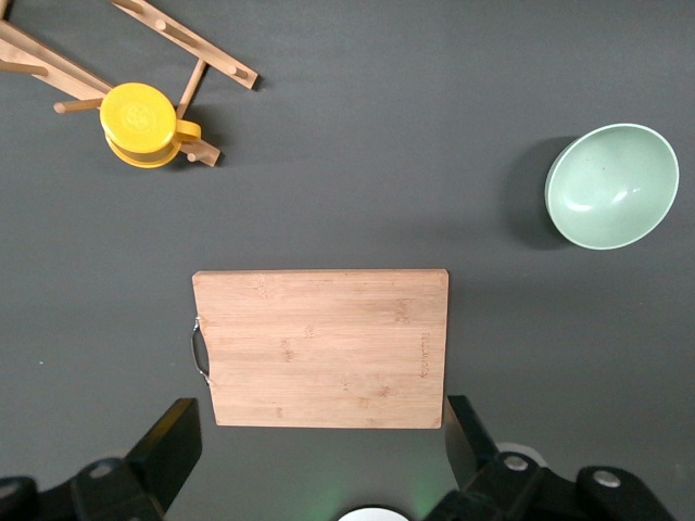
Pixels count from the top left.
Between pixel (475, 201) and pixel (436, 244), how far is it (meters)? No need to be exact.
roughly 0.07 meters
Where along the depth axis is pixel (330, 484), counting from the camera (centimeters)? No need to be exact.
roughly 66 centimeters
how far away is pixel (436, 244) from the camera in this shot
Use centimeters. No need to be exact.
roughly 53 centimeters
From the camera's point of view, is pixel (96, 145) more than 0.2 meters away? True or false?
true
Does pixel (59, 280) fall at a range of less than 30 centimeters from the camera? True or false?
false
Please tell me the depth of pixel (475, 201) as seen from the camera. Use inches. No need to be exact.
roughly 20 inches
